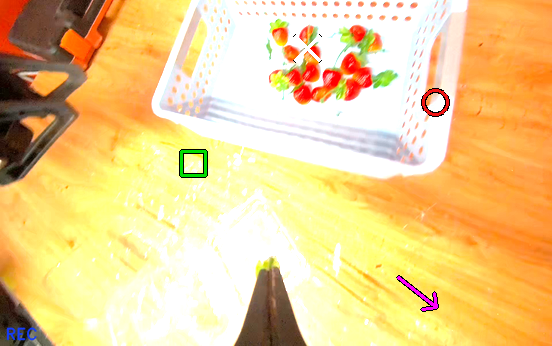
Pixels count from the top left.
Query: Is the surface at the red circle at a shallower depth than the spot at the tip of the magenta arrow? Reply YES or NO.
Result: YES.
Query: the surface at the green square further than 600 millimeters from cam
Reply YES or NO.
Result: NO.
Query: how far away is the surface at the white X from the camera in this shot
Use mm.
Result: 281
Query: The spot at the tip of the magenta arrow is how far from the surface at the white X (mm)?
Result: 326
